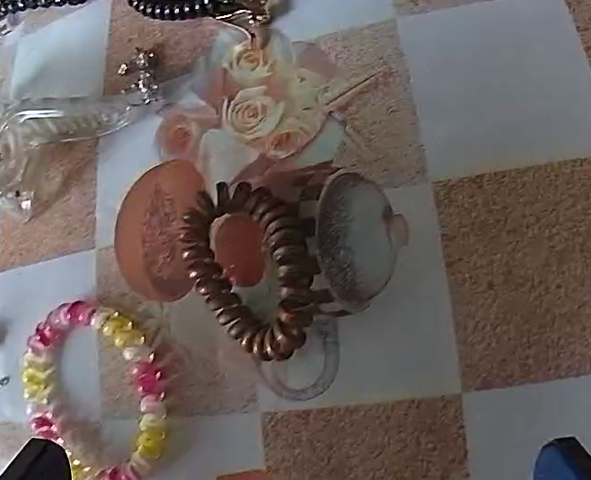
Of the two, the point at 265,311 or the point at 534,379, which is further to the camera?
the point at 265,311

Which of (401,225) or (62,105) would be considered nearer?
(401,225)

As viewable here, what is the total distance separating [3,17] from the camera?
275 mm

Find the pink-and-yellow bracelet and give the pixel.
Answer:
(98, 391)

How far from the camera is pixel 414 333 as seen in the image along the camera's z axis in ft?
0.53

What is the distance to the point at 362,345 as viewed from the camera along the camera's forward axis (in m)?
0.17

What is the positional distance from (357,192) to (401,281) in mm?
33

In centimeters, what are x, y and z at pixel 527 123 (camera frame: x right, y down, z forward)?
(7.4, -3.8, 16.4)

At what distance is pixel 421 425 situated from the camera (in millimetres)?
154

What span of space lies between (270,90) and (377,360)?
0.10 metres

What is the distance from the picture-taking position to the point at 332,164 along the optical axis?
7.21 inches

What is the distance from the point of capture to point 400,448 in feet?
0.51

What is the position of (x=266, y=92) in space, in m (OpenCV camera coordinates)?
(-0.011, -0.055, 0.199)

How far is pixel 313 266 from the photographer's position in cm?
17.6

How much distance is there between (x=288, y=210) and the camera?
0.17 metres

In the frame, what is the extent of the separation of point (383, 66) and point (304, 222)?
0.06m

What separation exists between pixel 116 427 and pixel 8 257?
9.5 centimetres
